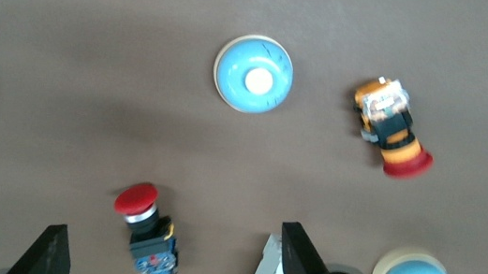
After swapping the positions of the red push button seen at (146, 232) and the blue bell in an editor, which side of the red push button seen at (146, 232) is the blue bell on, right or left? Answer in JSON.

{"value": "left"}

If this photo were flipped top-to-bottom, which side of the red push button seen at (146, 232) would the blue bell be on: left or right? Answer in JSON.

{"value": "right"}

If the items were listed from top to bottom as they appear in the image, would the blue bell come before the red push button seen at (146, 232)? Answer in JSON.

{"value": "yes"}

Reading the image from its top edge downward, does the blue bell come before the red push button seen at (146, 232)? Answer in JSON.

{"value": "yes"}

